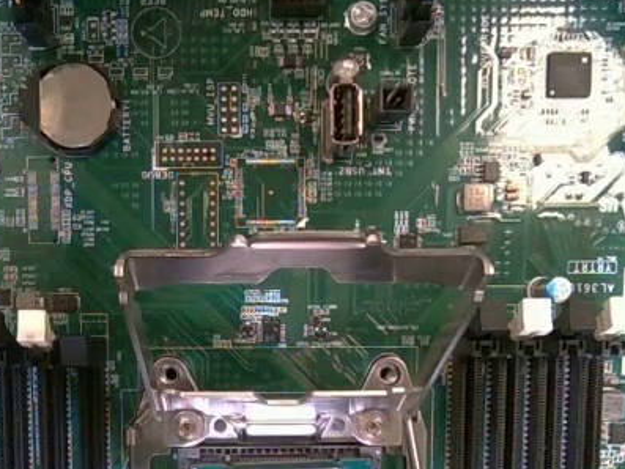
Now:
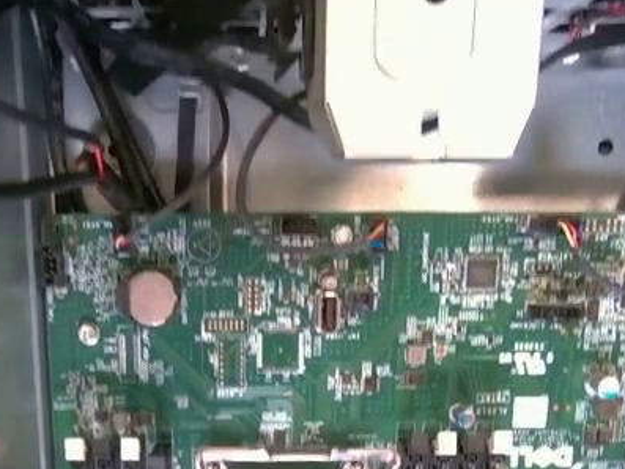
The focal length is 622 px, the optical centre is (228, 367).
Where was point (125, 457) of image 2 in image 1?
[26, 344]
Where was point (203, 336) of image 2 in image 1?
[155, 171]
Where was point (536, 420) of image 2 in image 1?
out of view
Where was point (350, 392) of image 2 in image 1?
hidden
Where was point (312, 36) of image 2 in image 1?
out of view
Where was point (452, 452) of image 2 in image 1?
[546, 329]
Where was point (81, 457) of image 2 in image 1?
out of view
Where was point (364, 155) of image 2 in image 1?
out of view
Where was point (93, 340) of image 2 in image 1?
out of view
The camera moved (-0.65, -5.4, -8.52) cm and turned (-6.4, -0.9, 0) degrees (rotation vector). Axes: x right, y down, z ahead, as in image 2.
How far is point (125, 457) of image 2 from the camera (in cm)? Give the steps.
In image 1: (26, 344)
Lens distortion: small
With the camera's turn undone = (26, 344) rotated by (6.4, 0.9, 0) degrees = (35, 274)
Shift in y = 274 - 457 = -183 px
Pixels from centre = 274 - 367 = -93 px
Depth = (focal length * move down - pixels from centre * move ahead) / shift = (622 * (-5.4) - (-93) * (-8.52)) / (-183) = (-3358.8 - 792.36) / (-183) = -4151.16 / (-183) = 22.7 cm
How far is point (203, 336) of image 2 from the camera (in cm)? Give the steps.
In image 1: (155, 171)
Lens distortion: small
With the camera's turn undone = (155, 171) rotated by (6.4, 0.9, 0) degrees = (162, 92)
Shift in y = 92 - 336 = -244 px
Pixels from centre = 92 - 367 = -275 px
Depth = (focal length * move down - pixels from centre * move ahead) / shift = (622 * (-5.4) - (-275) * (-8.52)) / (-244) = (-3358.8 - 2343) / (-244) = -5701.8 / (-244) = 23.4 cm
